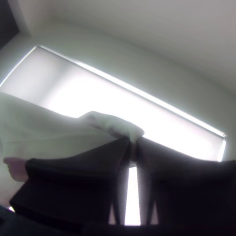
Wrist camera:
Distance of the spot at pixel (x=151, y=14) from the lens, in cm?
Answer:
roughly 78.9 centimetres
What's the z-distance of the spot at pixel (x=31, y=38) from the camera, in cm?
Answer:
roughly 120.2 centimetres
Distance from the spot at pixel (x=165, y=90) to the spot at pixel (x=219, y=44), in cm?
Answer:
roughly 48.1 centimetres
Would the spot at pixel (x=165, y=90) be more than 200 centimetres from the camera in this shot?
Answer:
no
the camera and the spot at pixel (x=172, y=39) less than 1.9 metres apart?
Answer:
yes
